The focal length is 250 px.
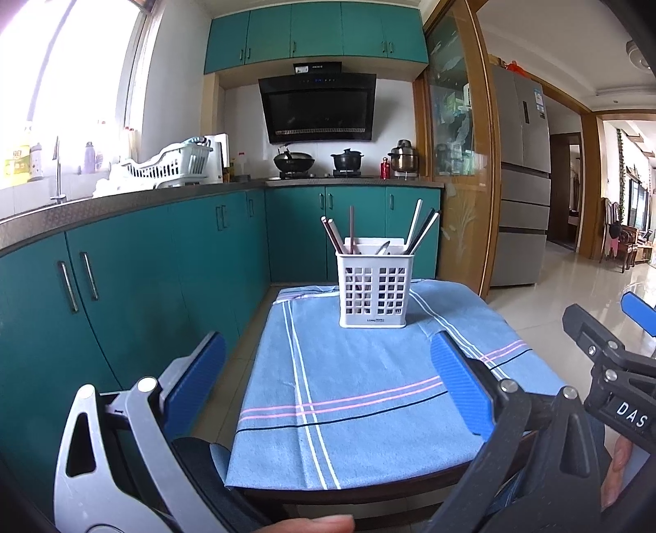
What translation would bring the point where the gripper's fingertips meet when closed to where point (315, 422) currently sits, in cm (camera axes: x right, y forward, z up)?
(-1.6, 14.9, -17.5)

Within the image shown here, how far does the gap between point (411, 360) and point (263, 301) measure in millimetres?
1375

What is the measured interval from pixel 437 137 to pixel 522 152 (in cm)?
72.9

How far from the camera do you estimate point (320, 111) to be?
179.7cm

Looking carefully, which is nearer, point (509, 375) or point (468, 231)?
point (509, 375)

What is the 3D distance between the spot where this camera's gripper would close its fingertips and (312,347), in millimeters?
338

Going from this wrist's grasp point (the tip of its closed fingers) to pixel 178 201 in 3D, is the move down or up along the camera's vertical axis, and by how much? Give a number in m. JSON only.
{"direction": "up", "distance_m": 0.221}

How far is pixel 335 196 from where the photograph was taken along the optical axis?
1702 mm

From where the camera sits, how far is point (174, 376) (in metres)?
0.08

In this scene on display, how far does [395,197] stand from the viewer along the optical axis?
1699 mm

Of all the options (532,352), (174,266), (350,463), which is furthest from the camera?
(174,266)

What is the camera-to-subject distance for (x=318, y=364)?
1.307 feet

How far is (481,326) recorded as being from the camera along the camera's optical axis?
0.46 m

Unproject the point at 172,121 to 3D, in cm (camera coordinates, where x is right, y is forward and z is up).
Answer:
(-101.8, 123.4, 90.8)

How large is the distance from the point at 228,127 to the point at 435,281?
2212mm

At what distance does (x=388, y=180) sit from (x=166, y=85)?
166.1cm

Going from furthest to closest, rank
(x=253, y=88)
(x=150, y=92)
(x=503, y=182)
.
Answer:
(x=253, y=88) → (x=503, y=182) → (x=150, y=92)

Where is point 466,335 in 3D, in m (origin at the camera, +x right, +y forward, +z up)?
(0.281, 0.440, -0.152)

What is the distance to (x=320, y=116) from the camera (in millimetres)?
1829

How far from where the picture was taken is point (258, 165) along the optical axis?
2089 mm

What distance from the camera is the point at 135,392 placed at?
0.199 ft

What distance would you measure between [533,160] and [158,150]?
2.67 m

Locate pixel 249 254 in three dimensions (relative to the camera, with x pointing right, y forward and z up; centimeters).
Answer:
(-44.5, 139.3, 3.4)

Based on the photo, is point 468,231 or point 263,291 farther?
point 263,291

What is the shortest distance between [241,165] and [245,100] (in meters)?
0.79

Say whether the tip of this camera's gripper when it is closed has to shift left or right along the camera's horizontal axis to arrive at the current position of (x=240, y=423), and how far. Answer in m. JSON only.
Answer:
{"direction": "left", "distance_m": 0.116}

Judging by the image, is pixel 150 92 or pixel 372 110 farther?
pixel 372 110
